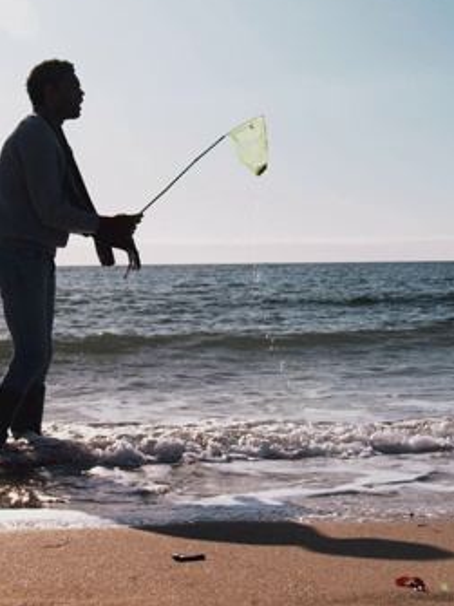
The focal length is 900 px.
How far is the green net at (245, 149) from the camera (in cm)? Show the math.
Opposite edges: (240, 124), (265, 172)
Actual span: about 32.9 cm
Apparent span = sqrt((265 - 240)^2 + (172 - 124)^2) = 54 px
Distance = focal length * actual span / apparent span = 900 * 32.9 / 54 = 548.3 cm
